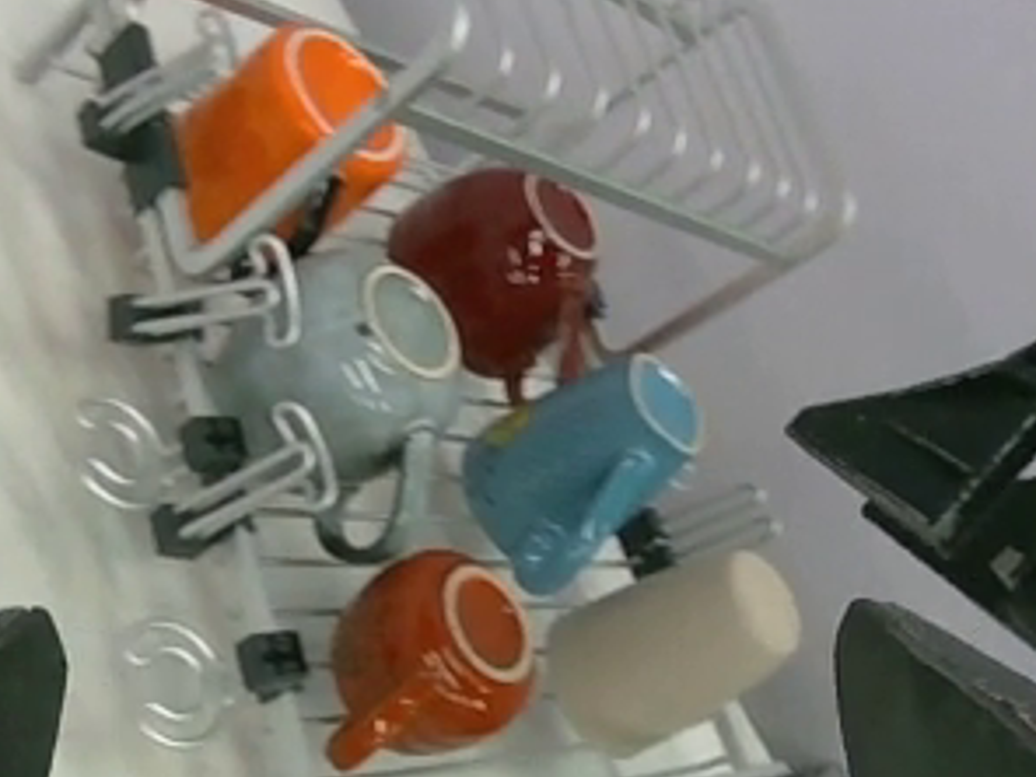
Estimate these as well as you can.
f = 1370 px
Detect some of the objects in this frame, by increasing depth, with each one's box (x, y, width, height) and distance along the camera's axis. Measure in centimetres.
orange mug: [326, 550, 210, 220], 53.6 cm
gray mug: [210, 248, 252, 316], 54.2 cm
orange mug: [175, 24, 231, 224], 59.7 cm
cream mug: [546, 550, 256, 206], 63.8 cm
blue mug: [462, 354, 242, 241], 65.6 cm
dark red mug: [385, 168, 213, 234], 70.3 cm

